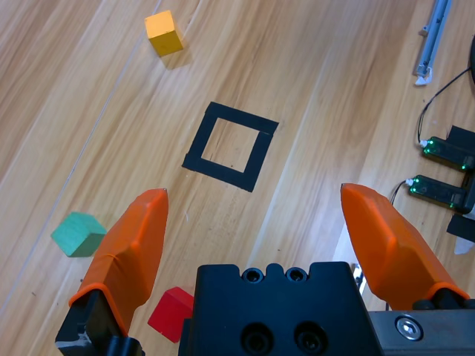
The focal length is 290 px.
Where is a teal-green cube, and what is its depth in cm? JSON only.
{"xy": [78, 233], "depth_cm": 35.4}
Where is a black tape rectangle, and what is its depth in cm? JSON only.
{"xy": [231, 145], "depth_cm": 39.5}
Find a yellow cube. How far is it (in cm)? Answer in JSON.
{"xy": [164, 33], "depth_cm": 40.6}
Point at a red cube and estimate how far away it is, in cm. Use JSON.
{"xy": [172, 314], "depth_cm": 31.5}
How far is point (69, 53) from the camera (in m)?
0.472
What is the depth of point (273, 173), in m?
0.377
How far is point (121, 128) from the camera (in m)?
0.426
